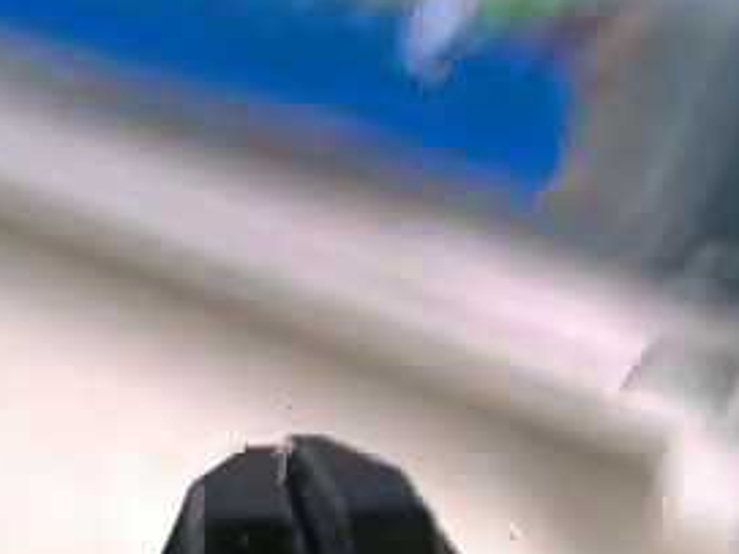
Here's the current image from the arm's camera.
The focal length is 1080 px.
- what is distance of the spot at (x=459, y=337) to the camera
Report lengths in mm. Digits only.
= 180
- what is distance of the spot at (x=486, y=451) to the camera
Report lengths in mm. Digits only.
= 199
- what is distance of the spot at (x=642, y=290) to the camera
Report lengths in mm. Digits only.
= 189
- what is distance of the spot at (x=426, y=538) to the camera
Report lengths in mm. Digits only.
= 74
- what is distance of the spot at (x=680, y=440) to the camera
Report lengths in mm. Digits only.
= 170
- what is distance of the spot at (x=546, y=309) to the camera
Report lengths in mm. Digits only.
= 182
